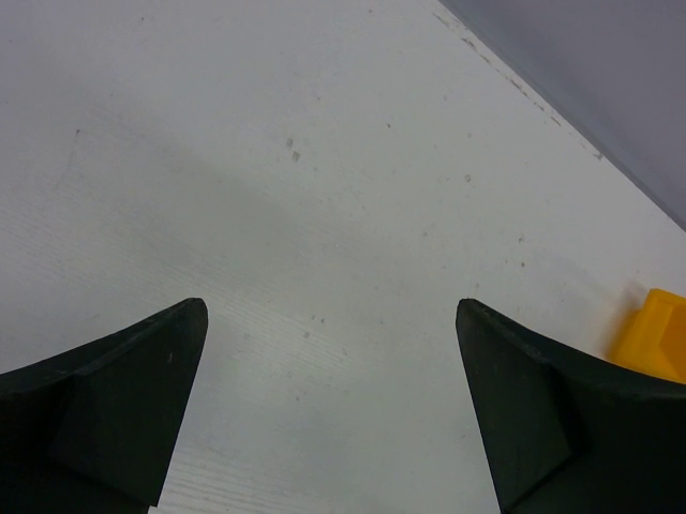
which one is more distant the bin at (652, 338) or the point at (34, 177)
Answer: The bin at (652, 338) sits farther back.
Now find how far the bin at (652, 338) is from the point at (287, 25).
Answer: Approximately 49.3 centimetres.
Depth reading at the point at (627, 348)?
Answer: It's about 45.6 centimetres away.
